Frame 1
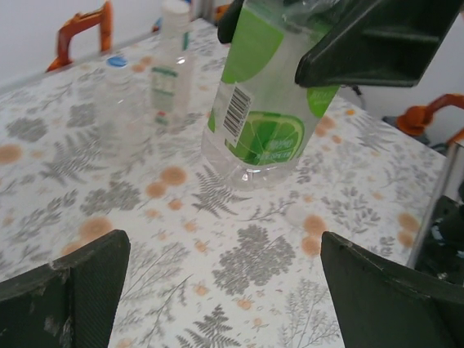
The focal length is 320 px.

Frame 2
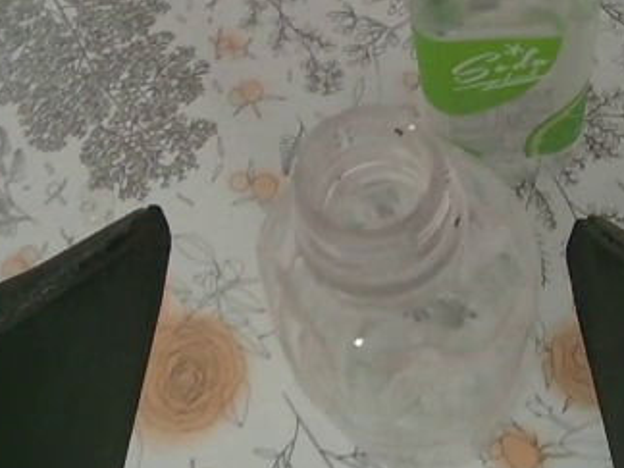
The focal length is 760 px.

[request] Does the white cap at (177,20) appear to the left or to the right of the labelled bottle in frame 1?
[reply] left
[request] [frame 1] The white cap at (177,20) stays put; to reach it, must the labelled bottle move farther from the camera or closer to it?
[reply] farther
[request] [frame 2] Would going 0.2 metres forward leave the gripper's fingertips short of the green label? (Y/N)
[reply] N
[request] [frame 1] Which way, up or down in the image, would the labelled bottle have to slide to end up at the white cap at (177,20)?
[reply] up
